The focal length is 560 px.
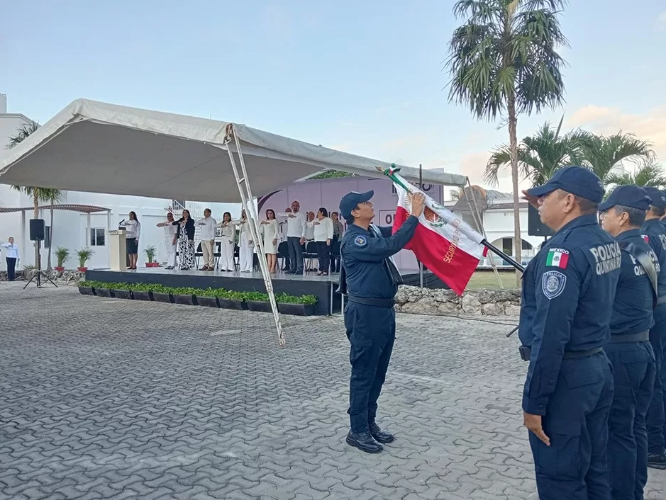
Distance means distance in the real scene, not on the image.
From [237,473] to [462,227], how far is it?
8.42 feet

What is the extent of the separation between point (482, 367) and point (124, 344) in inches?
215

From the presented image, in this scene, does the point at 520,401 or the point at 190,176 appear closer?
the point at 520,401

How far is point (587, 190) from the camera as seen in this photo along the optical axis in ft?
8.44

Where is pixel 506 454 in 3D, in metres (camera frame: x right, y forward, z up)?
(1.29, 4.14, -1.52)

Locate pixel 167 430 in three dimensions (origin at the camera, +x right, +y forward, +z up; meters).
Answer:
(-1.41, 4.76, -1.55)

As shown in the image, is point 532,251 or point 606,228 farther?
point 532,251

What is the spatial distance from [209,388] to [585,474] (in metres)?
4.43

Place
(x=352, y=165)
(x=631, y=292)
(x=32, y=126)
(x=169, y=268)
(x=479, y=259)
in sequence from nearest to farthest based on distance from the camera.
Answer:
(x=631, y=292) < (x=479, y=259) < (x=352, y=165) < (x=169, y=268) < (x=32, y=126)

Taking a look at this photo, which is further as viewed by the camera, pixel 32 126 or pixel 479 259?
pixel 32 126

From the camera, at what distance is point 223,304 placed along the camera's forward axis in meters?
13.0

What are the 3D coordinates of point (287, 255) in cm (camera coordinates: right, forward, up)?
(-137, 1683, -16)

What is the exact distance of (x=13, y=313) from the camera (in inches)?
504

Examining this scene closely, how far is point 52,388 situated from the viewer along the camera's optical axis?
6215mm

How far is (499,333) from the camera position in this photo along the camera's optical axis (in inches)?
360

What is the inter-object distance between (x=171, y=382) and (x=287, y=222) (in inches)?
382

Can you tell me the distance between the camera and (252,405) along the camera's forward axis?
5.48 meters

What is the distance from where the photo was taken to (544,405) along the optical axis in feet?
7.95

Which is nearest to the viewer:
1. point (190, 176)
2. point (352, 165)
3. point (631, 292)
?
point (631, 292)

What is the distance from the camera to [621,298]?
11.0ft

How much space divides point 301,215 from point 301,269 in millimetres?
1485

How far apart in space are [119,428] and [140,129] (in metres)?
6.11

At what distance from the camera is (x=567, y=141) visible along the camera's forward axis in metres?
13.7
